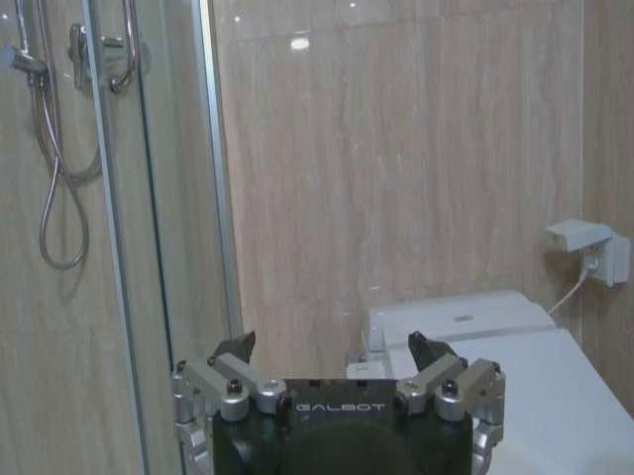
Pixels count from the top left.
Q: distance from camera to the spot at (463, 284)?
A: 97.9 centimetres
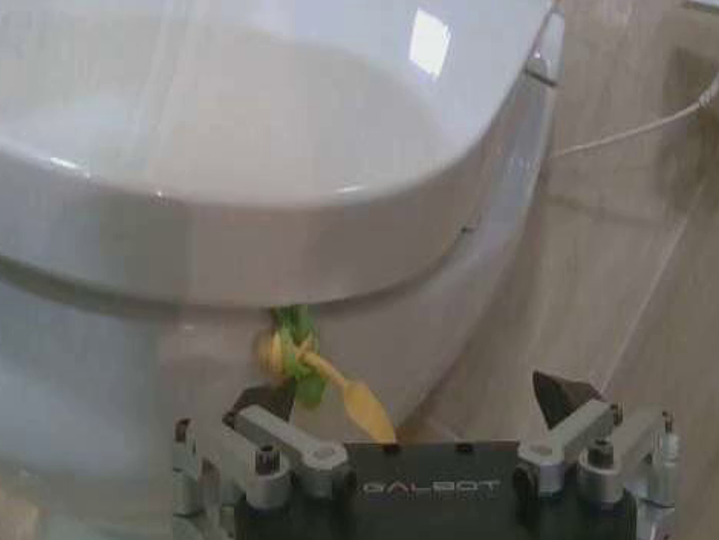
Q: distance from camera to the spot at (614, 81)?
A: 72.7 centimetres
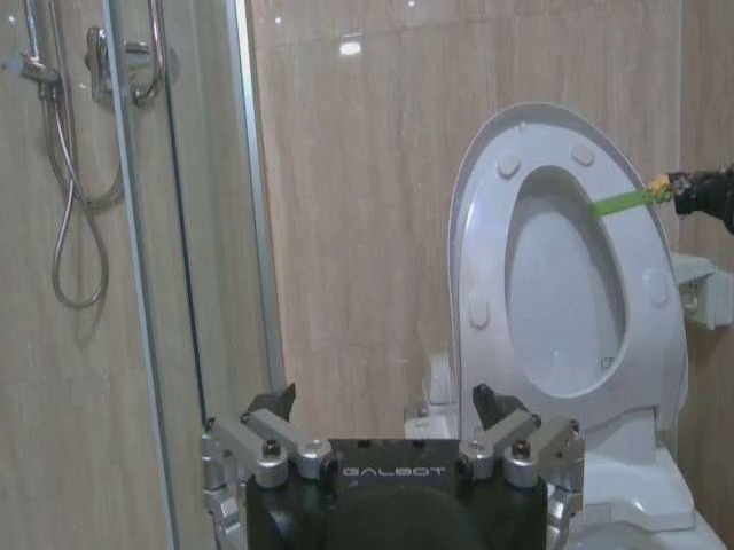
Q: distance from camera to the lid at (562, 264)?
A: 69.7 centimetres
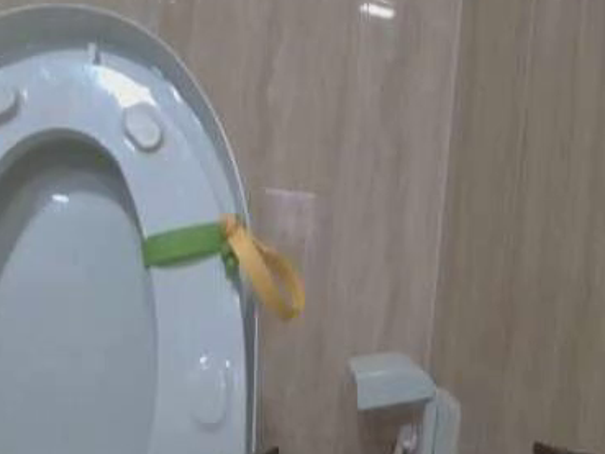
Q: distance from camera to the spot at (459, 102)?
A: 85.5 centimetres
